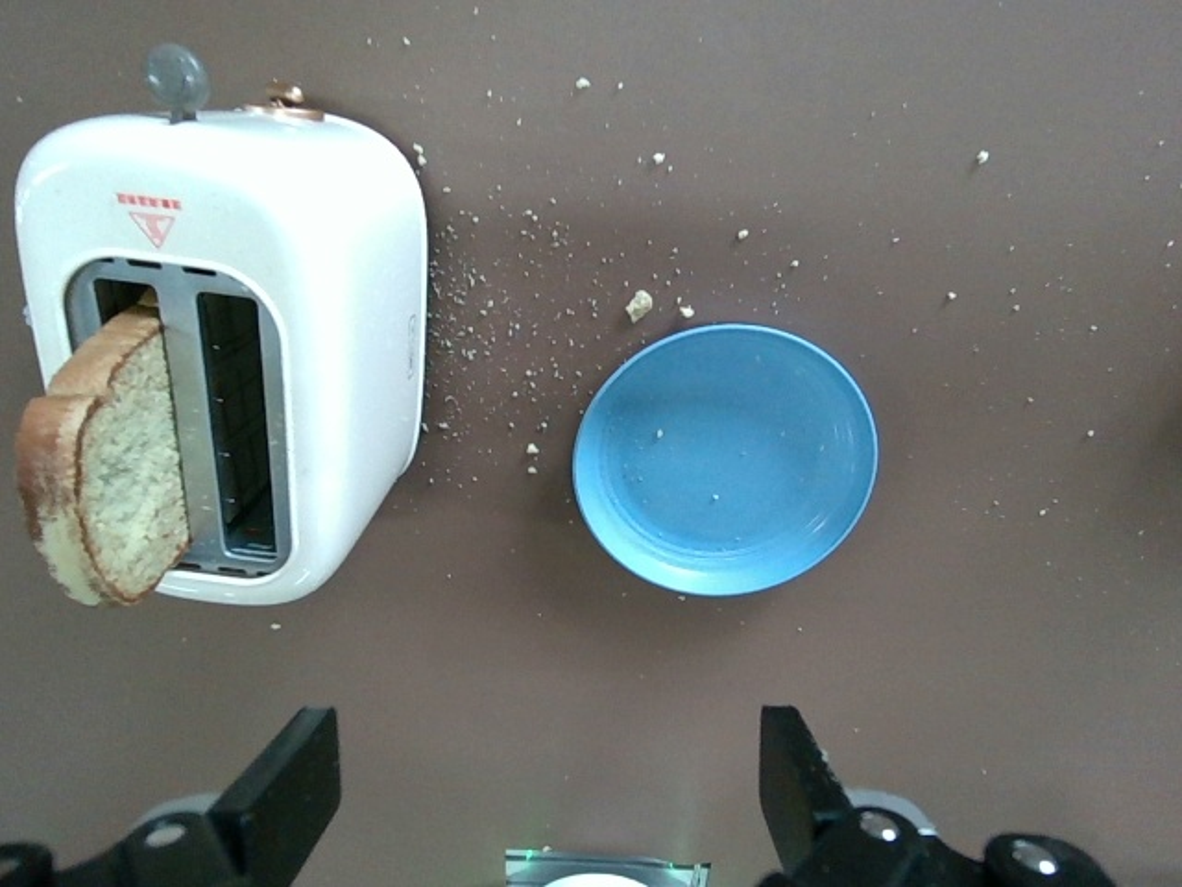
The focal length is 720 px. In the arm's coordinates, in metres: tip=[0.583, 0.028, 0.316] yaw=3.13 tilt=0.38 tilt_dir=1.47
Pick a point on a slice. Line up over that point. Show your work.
Slice: pixel (100, 485)
Where the gripper would land: (596, 319)
Gap right in the picture ≈ -0.179 m
Gap up in the picture ≈ 0.002 m
Picture right, in the arm's axes = (cos(yaw), sin(yaw)) = (cos(3.13), sin(3.13)) = (-1.000, 0.012)
Picture up, in the arm's axes = (-sin(yaw), cos(yaw)) = (-0.012, -1.000)
Move = gap right × picture right + gap up × picture up = -0.179 × (-1.000, 0.012) + 0.002 × (-0.012, -1.000) = (0.179, -0.004) m
Target = tip + move = (0.583, 0.028) + (0.179, -0.004) = (0.762, 0.024) m
Distance to move = √(0.179² + (-0.004)²) = 0.179 m
Lined up before moving (within 0.02 m)? 0.179 ≥ 0.02, so no
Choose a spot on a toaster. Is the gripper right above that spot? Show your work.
Toaster: pixel (272, 220)
Where the gripper would land: (596, 319)
Gap right in the picture ≈ -0.118 m
Gap up in the picture ≈ 0.088 m
Picture right, in the arm's axes = (cos(yaw), sin(yaw)) = (cos(3.13), sin(3.13)) = (-1.000, 0.012)
Picture up, in the arm's axes = (-sin(yaw), cos(yaw)) = (-0.012, -1.000)
Move = gap right × picture right + gap up × picture up = -0.118 × (-1.000, 0.012) + 0.088 × (-0.012, -1.000) = (0.117, -0.089) m
Target = tip + move = (0.583, 0.028) + (0.117, -0.089) = (0.700, -0.061) m
Distance to move = √(0.117² + (-0.089)²) = 0.147 m
Lined up (within 0.02 m)? 0.147 ≥ 0.02, so no
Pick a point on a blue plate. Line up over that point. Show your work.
Blue plate: pixel (728, 444)
Where the gripper would land: (596, 319)
Gap right in the picture ≈ 0.086 m
Gap up in the picture ≈ -0.084 m
Picture right, in the arm's axes = (cos(yaw), sin(yaw)) = (cos(3.13), sin(3.13)) = (-1.000, 0.012)
Picture up, in the arm's axes = (-sin(yaw), cos(yaw)) = (-0.012, -1.000)
Move = gap right × picture right + gap up × picture up = 0.086 × (-1.000, 0.012) + (-0.084) × (-0.012, -1.000) = (-0.085, 0.085) m
Target = tip + move = (0.583, 0.028) + (-0.085, 0.085) = (0.498, 0.113) m
Distance to move = √((-0.085)² + 0.085²) = 0.120 m
Lined up before moving (within 0.02 m)? 0.120 ≥ 0.02, so no
